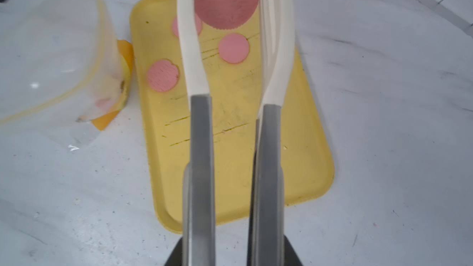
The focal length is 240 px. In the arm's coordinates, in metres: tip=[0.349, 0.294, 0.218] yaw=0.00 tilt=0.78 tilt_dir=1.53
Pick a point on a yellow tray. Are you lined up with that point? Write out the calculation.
Yellow tray: pixel (234, 79)
Going straight down, the gripper lands at: (227, 212)
Error right in the image ≈ 0.007 m
Error up in the image ≈ 0.158 m
Image right, in the arm's axes = (cos(yaw), sin(yaw)) = (cos(0.00), sin(0.00)) = (1.000, 0.000)
Image up, in the arm's axes = (-sin(yaw), cos(yaw)) = (0.000, 1.000)
Move = error right · image right + error up · image up = 0.007 · (1.000, 0.000) + 0.158 · (0.000, 1.000) = (0.007, 0.158) m
Target = tip + move = (0.349, 0.294) + (0.007, 0.158) = (0.356, 0.452) m
Distance to move = √(0.007² + 0.158²) = 0.158 m
Lined up (within 0.02 m)? 0.158 ≥ 0.02, so no
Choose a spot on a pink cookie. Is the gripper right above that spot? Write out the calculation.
Pink cookie: pixel (163, 72)
Going straight down, the gripper lands at: (227, 212)
Error right in the image ≈ -0.089 m
Error up in the image ≈ 0.165 m
Image right, in the arm's axes = (cos(yaw), sin(yaw)) = (cos(0.00), sin(0.00)) = (1.000, 0.000)
Image up, in the arm's axes = (-sin(yaw), cos(yaw)) = (0.000, 1.000)
Move = error right · image right + error up · image up = -0.089 · (1.000, 0.000) + 0.165 · (0.000, 1.000) = (-0.089, 0.165) m
Target = tip + move = (0.349, 0.294) + (-0.089, 0.165) = (0.260, 0.459) m
Distance to move = √((-0.089)² + 0.165²) = 0.187 m
Lined up (within 0.02 m)? 0.187 ≥ 0.02, so no
